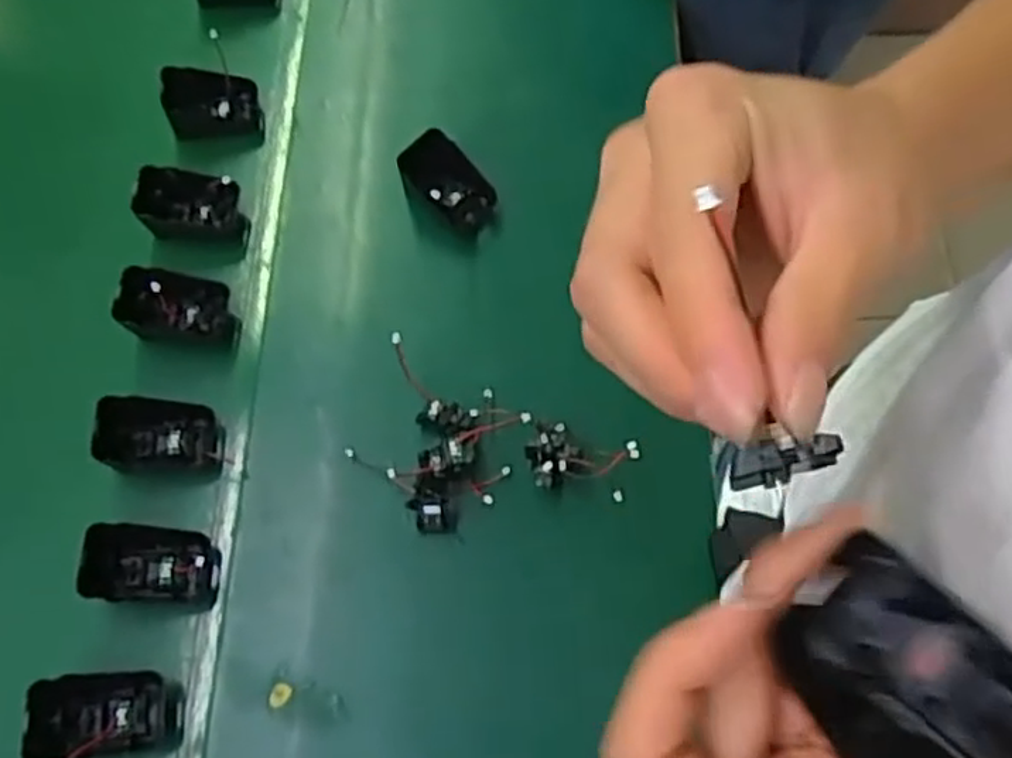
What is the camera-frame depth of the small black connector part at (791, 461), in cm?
18.2
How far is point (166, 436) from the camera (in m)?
0.542
